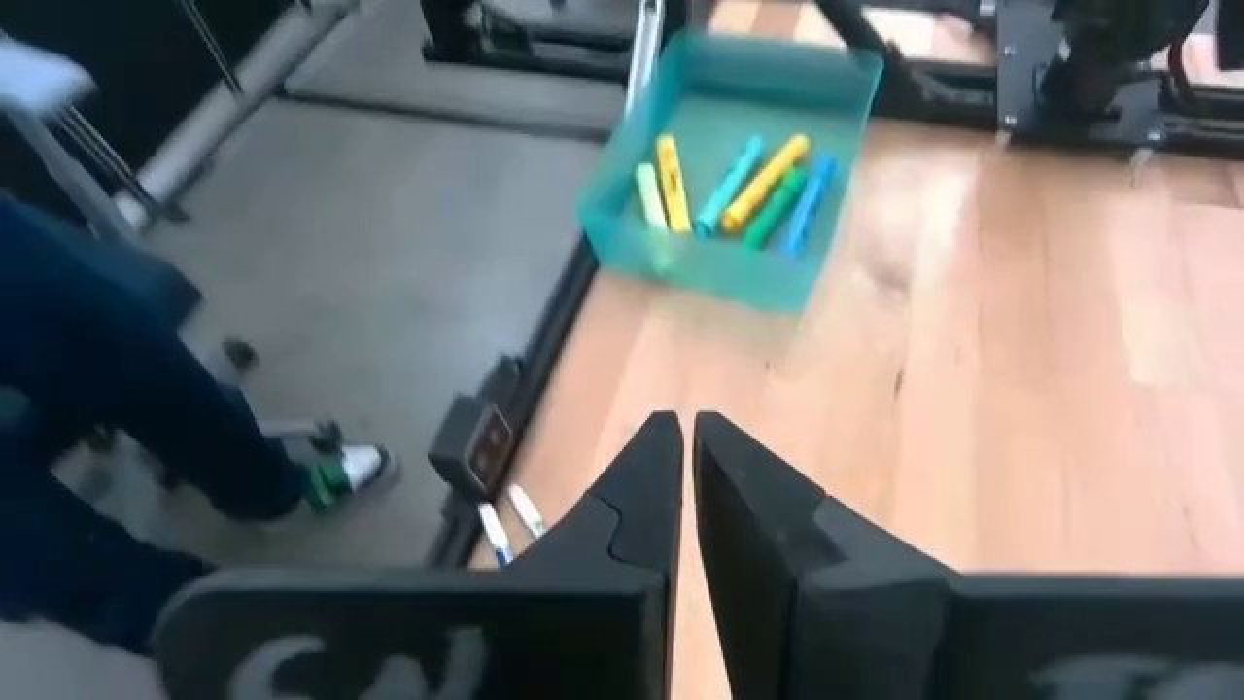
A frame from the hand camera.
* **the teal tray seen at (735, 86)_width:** 20 cm.
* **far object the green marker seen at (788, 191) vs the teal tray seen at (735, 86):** The teal tray.
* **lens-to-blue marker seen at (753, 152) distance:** 56 cm.
